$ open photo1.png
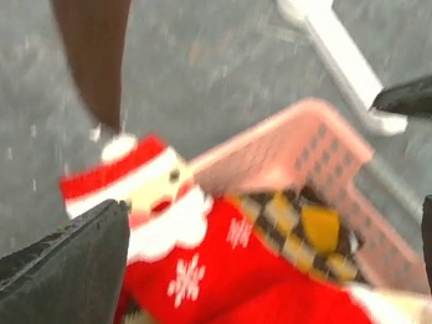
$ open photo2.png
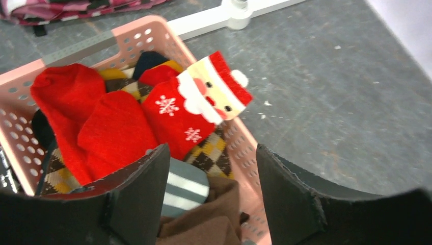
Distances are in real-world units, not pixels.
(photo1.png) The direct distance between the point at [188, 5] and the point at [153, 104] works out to 13.5 cm.
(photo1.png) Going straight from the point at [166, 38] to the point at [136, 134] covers 11.6 cm.
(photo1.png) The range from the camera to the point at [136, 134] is 45.4 cm.
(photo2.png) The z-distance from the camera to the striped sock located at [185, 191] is 20.7 cm.
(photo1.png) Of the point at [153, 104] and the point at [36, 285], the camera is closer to the point at [36, 285].
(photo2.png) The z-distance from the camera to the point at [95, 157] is 20.5 cm.
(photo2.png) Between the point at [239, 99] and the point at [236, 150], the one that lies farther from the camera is the point at [236, 150].
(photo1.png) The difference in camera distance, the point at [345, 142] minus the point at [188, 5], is -15.4 cm.
